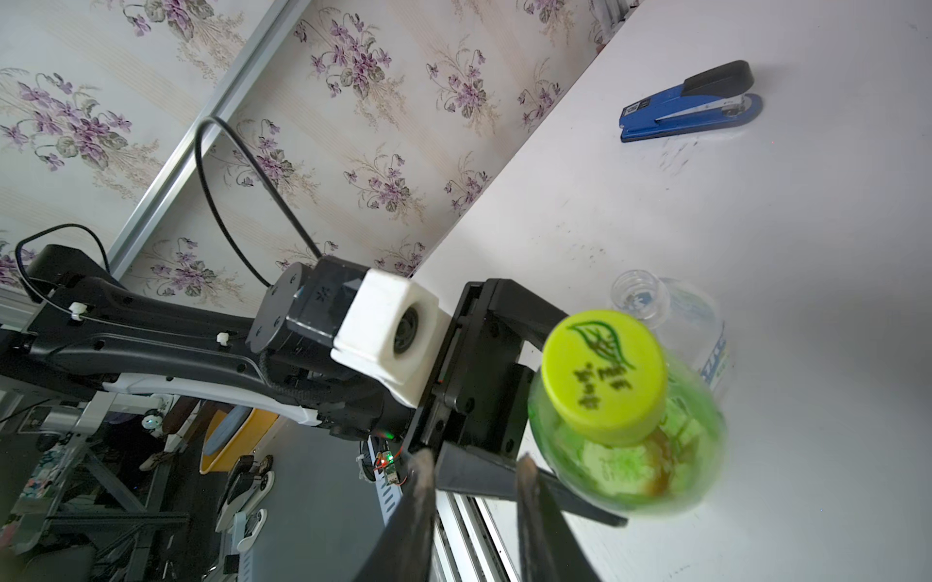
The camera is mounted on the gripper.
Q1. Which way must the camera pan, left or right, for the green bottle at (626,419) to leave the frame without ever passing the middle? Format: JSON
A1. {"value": "left"}

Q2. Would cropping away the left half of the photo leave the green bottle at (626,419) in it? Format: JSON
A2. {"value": "yes"}

